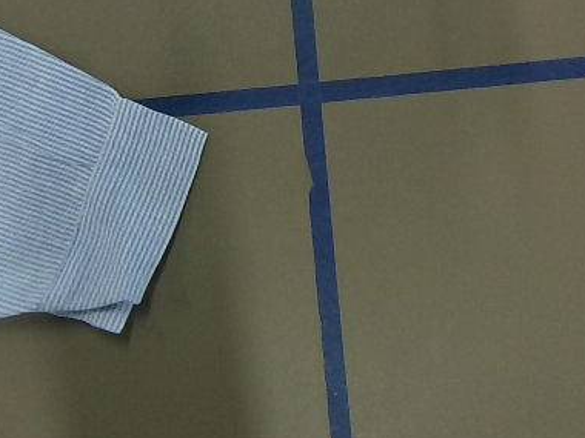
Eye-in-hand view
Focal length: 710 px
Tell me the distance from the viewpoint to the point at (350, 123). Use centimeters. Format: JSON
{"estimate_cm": 33.2}

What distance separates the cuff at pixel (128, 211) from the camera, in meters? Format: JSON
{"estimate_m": 0.338}

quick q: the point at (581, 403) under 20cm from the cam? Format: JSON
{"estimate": false}

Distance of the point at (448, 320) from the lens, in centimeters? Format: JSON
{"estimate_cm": 33.7}

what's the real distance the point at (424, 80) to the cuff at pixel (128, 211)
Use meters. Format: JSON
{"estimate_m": 0.151}

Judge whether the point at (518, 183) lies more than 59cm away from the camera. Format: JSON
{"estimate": false}

